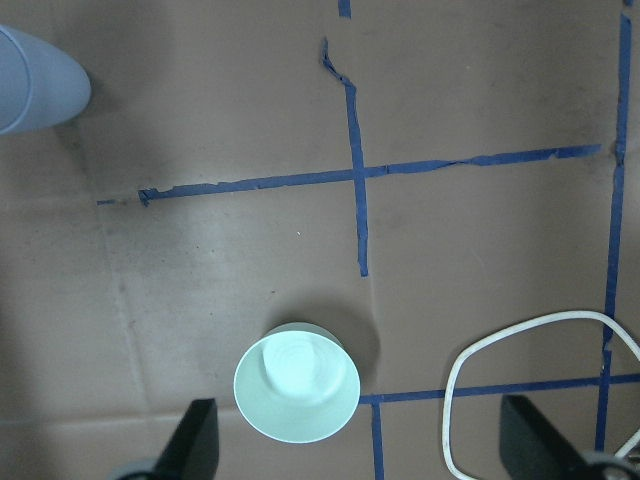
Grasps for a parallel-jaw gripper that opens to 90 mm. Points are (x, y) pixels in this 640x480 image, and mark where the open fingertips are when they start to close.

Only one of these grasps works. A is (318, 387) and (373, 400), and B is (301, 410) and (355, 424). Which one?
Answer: A

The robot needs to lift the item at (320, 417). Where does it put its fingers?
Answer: [[229, 364], [266, 370]]

